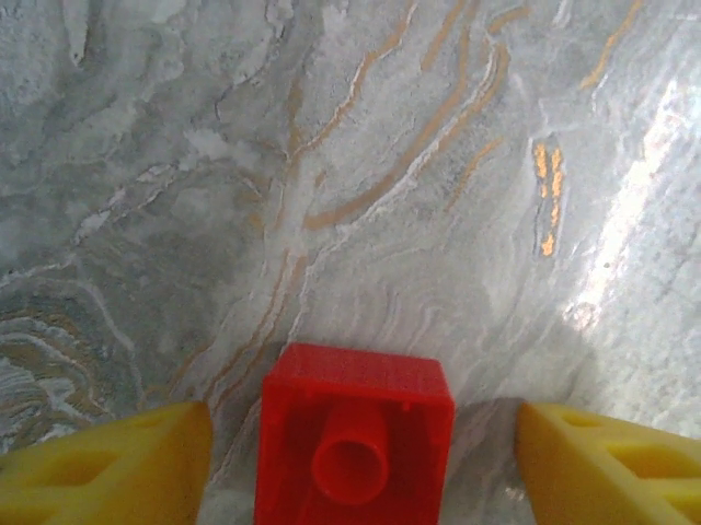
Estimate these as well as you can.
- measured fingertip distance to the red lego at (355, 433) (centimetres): 2.2
